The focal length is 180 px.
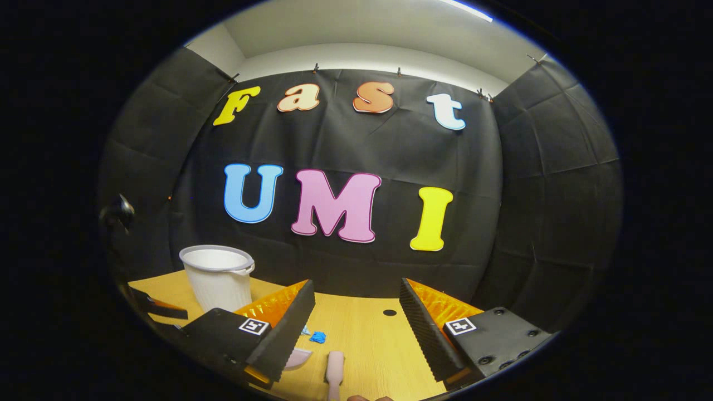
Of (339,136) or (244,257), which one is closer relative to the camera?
(244,257)

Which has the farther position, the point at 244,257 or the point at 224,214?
the point at 224,214

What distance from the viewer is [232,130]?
66.4cm

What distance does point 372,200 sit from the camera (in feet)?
2.247

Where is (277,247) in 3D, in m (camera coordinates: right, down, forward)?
(-0.336, 0.203, 0.676)

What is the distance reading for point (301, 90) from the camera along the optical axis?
71.6 cm

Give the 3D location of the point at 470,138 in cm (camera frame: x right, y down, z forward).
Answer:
(57.9, -38.3, 71.7)

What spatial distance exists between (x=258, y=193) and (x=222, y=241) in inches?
13.59

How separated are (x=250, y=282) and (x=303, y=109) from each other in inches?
36.84

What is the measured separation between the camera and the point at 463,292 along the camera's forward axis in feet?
2.291

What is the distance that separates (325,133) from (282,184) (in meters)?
0.303

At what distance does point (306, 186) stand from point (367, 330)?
2.103 ft

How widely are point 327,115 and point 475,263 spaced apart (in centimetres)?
106.2

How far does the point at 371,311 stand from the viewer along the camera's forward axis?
57.7 cm

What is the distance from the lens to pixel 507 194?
668 millimetres

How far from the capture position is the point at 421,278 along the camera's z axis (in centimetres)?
69.5

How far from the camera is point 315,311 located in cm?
52.5

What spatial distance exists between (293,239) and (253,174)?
36.8cm

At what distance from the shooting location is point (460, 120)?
28.52 inches

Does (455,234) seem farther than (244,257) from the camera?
Yes

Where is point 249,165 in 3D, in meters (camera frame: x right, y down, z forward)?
(-0.483, -0.202, 0.671)
